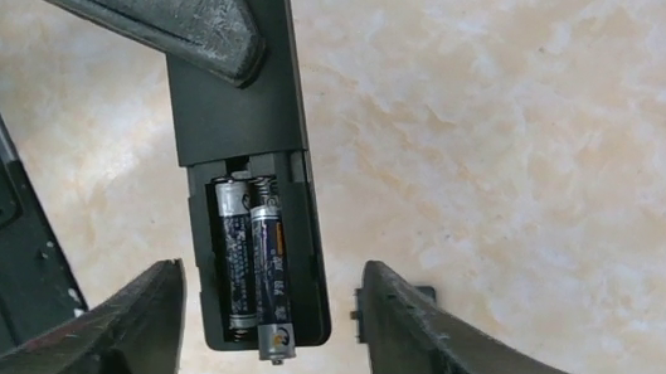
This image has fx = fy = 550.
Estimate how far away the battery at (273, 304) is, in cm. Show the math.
Actual span ≈ 4.3 cm
Endpoints: (266, 205), (278, 364)
Span in the image = √((278 − 266)² + (364 − 205)²) = 159 px
Distance = focal length × actual span / span in the image = 550 × 4.3 / 159 = 14.9 cm
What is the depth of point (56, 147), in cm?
45.7
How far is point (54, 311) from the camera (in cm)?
43.1
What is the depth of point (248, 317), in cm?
15.4
